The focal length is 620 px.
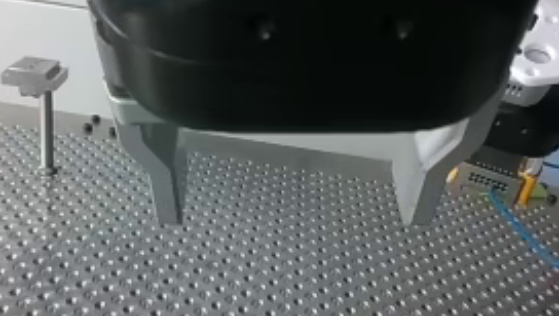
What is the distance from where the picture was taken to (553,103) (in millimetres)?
433

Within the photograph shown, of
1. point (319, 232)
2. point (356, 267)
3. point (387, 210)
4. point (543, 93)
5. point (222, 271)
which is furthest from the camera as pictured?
point (387, 210)

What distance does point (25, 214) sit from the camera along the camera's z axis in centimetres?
52.0

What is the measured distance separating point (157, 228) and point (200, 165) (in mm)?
142

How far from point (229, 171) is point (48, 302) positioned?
272 millimetres

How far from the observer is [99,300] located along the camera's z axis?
1.420 ft

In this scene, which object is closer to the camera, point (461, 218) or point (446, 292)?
point (446, 292)

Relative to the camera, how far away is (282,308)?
462 mm

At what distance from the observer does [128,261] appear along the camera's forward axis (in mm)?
481

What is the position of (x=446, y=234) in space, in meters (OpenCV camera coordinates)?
(0.159, 0.074, 0.603)

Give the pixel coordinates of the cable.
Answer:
(539, 245)

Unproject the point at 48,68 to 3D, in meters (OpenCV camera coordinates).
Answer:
(-0.196, -0.076, 0.523)

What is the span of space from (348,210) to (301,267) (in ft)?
0.413

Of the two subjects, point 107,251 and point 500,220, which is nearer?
point 107,251

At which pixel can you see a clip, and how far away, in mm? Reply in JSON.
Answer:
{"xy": [38, 74], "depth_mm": 510}

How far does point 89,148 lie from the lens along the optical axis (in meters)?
0.658

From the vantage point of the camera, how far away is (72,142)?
0.666m

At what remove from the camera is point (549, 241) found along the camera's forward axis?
2.048 feet

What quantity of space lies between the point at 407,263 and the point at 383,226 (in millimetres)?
62
